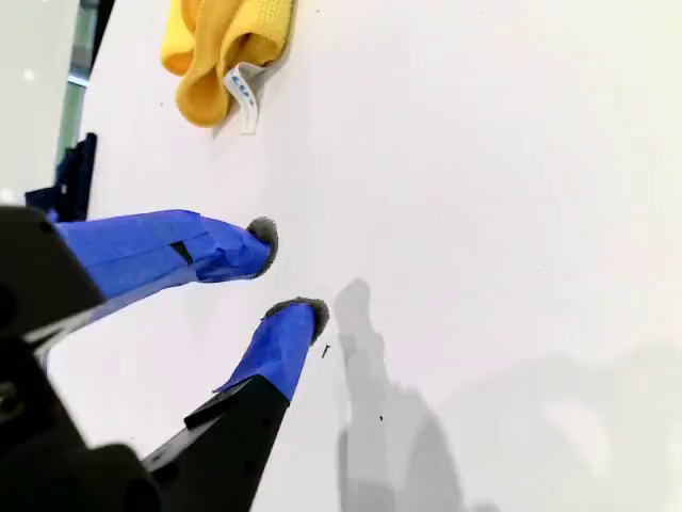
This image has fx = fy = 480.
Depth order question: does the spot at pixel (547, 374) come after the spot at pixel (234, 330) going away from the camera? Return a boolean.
False

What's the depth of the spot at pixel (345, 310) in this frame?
0.169 meters.

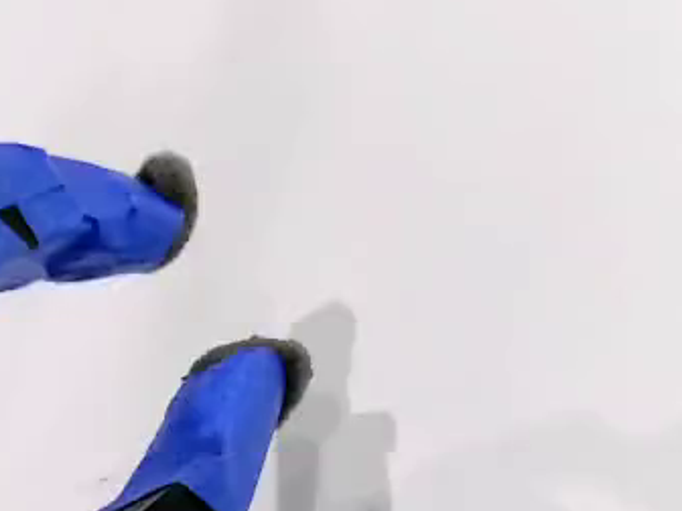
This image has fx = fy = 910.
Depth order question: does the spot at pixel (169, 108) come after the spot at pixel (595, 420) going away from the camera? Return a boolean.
True

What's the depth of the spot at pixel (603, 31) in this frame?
0.146 meters.

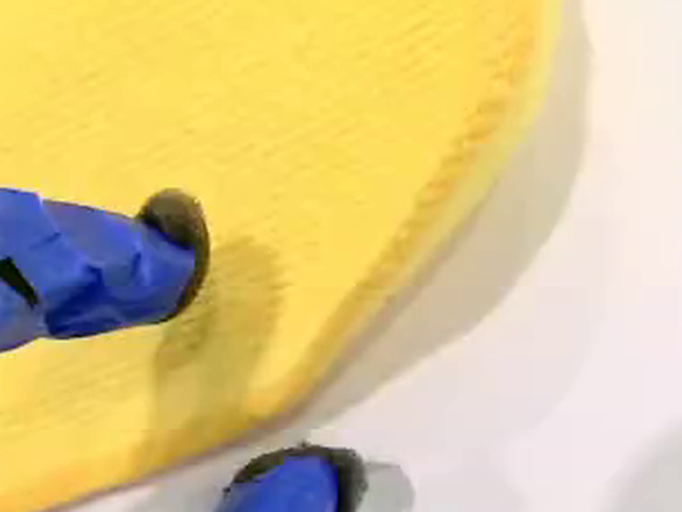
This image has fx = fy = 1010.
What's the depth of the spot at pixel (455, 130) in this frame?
0.142 meters.

